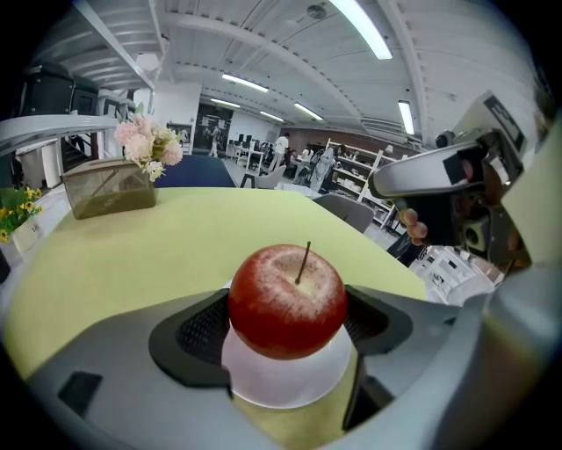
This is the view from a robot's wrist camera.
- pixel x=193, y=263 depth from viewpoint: 15.9 cm
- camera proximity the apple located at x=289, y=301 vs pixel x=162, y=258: the apple located at x=289, y=301
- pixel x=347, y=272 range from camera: 23.5 cm
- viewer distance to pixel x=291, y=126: 553.5 cm
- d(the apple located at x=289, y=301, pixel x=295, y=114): 659.7 cm
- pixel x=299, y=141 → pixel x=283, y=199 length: 612.5 cm
